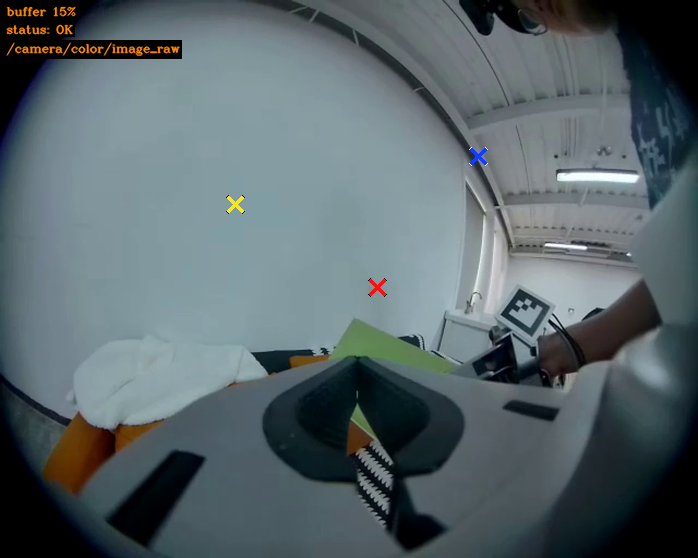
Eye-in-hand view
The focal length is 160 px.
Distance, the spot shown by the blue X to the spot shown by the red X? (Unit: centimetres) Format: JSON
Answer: {"estimate_cm": 216.1}
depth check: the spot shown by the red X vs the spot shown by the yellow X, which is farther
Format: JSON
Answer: {"estimate": "spot shown by the red X"}
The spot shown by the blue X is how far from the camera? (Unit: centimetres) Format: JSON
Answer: {"estimate_cm": 142.9}
